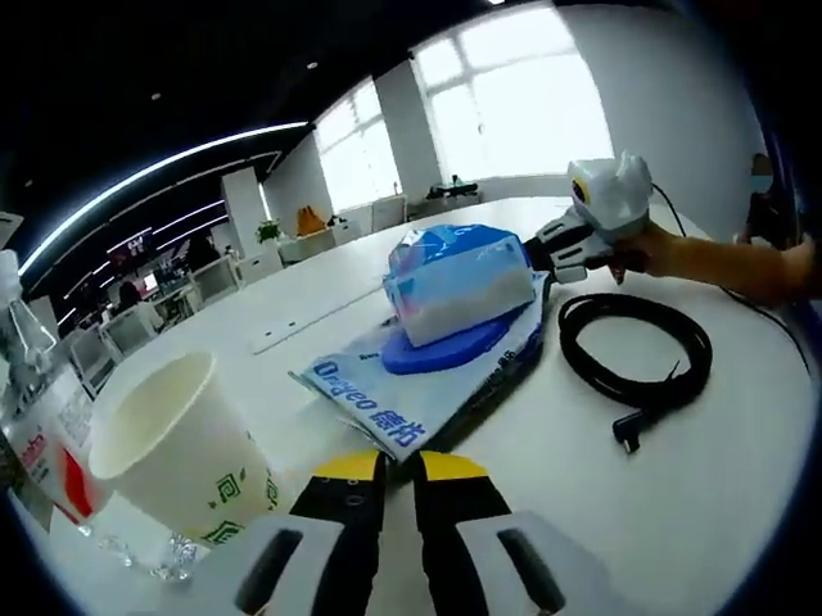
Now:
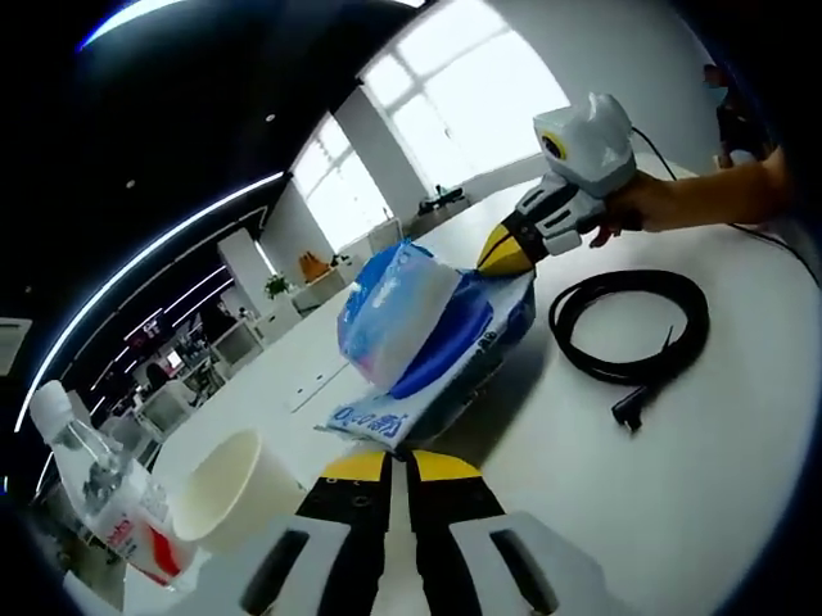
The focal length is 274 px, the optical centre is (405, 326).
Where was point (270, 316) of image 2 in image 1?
[254, 259]
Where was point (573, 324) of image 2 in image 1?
[578, 330]
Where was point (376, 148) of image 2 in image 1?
[406, 123]
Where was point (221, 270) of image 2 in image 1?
[218, 204]
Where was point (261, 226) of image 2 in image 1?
[269, 170]
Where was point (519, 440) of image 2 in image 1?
[507, 436]
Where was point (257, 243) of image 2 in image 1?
[261, 185]
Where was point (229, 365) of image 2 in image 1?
[202, 298]
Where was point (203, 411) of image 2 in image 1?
[165, 338]
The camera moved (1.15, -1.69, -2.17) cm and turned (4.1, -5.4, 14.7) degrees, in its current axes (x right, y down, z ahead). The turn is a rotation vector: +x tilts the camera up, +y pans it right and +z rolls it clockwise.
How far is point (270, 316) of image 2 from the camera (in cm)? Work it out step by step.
Same point in image 1: (254, 259)
Lens distortion: too large to triangulate
Estimated depth: about 293.9 cm
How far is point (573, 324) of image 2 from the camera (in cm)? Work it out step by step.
Same point in image 1: (578, 330)
Lens distortion: too large to triangulate
Estimated depth: about 18.7 cm
